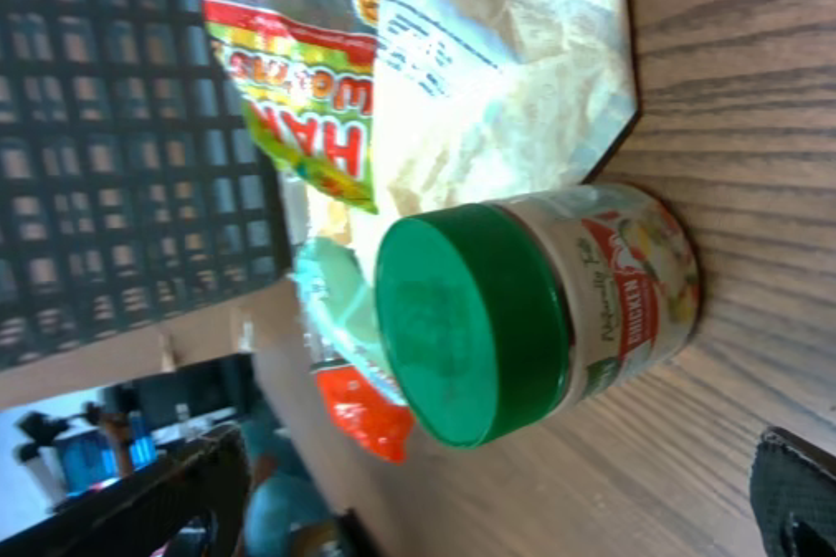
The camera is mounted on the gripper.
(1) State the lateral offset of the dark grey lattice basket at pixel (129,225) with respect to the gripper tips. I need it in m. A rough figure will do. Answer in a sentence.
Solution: The left-right offset of the dark grey lattice basket at pixel (129,225) with respect to the end effector is 0.26 m left.
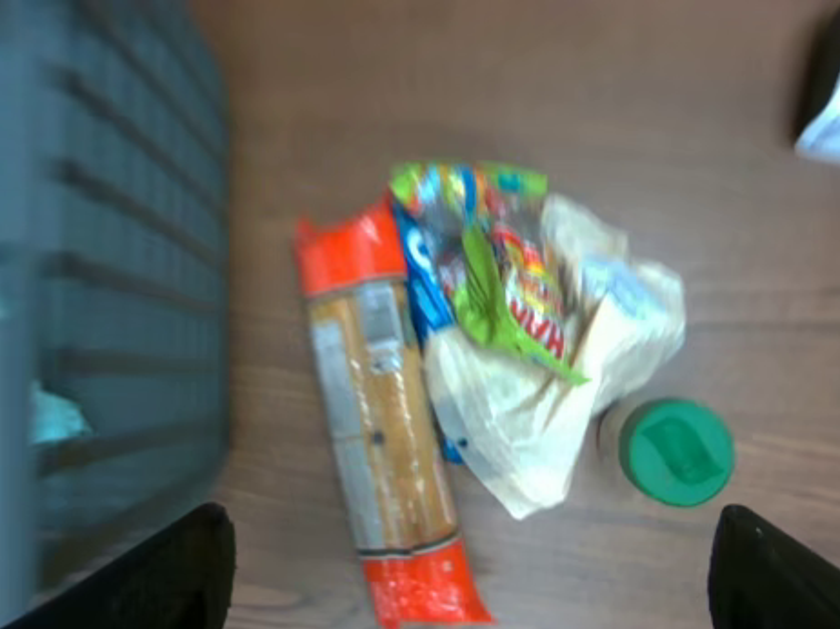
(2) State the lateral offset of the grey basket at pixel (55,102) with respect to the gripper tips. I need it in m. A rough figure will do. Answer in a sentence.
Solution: The left-right offset of the grey basket at pixel (55,102) with respect to the end effector is 0.15 m left.
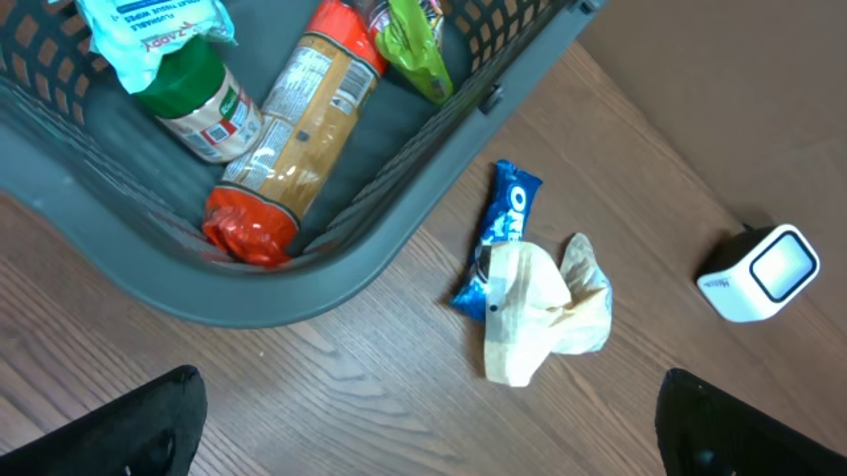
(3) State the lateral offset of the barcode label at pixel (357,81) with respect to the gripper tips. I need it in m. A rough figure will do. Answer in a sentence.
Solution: The left-right offset of the barcode label at pixel (357,81) with respect to the end effector is 0.07 m left.
